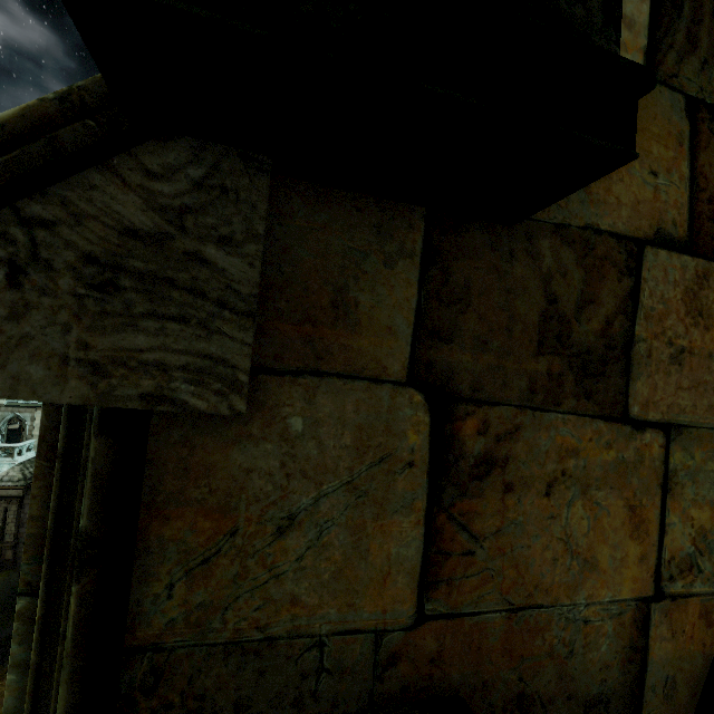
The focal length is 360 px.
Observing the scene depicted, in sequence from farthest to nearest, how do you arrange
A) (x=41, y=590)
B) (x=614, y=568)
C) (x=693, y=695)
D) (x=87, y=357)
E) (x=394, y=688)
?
(x=693, y=695)
(x=614, y=568)
(x=394, y=688)
(x=41, y=590)
(x=87, y=357)

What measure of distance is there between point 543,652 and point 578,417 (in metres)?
0.81

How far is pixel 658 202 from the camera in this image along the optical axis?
1403mm

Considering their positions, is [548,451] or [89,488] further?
[548,451]

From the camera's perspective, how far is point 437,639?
1.12 meters

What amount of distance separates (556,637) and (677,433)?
0.90m

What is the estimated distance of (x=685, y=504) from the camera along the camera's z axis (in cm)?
141

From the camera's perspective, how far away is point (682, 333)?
4.67ft

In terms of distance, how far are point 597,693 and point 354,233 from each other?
181cm

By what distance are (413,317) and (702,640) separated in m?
1.76

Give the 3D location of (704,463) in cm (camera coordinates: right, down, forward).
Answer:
(140, 43, 144)

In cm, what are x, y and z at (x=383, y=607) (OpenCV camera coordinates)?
(8, 75, 107)

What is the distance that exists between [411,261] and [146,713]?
4.60ft

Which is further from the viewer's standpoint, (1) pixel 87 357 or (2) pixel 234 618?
(2) pixel 234 618

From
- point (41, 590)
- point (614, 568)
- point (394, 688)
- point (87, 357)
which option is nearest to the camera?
point (87, 357)

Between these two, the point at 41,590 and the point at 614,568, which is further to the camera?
the point at 614,568

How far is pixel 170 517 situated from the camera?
3.03ft

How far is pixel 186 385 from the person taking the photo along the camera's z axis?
0.86 metres

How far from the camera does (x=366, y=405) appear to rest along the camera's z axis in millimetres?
1069

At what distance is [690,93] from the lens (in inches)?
57.6

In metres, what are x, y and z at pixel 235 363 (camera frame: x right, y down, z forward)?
(-0.30, 0.02, 0.89)

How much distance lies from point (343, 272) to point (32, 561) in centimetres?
112

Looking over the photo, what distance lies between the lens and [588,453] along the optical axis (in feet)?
4.22
